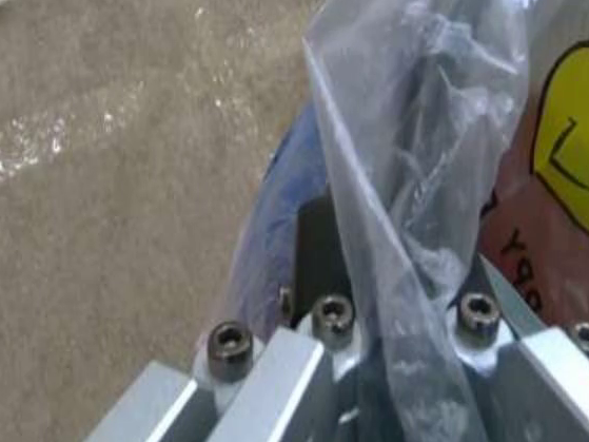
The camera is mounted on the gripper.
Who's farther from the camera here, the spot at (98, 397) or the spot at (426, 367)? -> Probably the spot at (98, 397).
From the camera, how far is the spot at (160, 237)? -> About 476 mm from the camera.
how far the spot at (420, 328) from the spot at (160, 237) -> About 407 mm, straight-line.
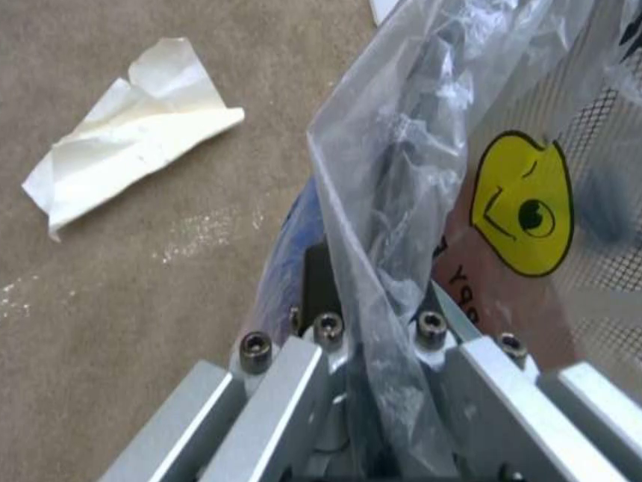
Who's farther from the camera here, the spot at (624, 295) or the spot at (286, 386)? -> Probably the spot at (624, 295).
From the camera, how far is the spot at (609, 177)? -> About 164 mm from the camera.
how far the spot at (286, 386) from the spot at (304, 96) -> About 547 mm, straight-line.
